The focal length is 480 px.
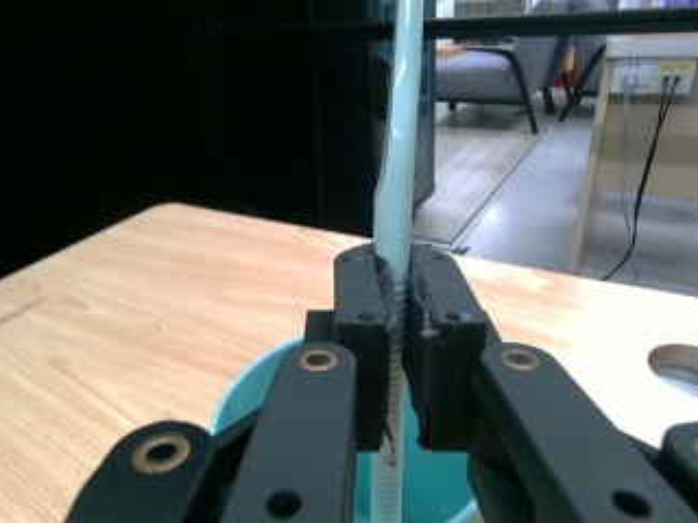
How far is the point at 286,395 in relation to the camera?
63 mm

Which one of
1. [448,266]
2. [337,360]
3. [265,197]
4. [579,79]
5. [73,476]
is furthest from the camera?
[579,79]

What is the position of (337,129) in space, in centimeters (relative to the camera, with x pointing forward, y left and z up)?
(138.6, 3.4, 38.6)

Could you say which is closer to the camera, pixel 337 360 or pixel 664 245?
pixel 337 360

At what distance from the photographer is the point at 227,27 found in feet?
4.225

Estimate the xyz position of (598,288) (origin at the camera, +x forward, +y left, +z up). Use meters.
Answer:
(0.356, -0.189, -0.021)

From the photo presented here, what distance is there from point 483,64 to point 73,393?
3.209 metres

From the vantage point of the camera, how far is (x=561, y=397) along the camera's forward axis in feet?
0.205

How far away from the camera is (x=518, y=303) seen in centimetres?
34.8

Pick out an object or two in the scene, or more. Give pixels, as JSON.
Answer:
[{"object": "toothbrush", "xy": [398, 131]}, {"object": "cup", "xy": [256, 393]}]

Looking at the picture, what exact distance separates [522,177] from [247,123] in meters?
1.491

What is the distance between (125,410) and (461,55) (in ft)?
10.821

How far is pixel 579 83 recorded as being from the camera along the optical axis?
331.9cm

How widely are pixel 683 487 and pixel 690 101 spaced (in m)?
1.368

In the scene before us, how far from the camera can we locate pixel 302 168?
56.01 inches

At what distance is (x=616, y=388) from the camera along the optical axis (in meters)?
0.269

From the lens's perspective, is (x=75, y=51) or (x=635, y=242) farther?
(x=635, y=242)

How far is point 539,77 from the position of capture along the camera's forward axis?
3231mm
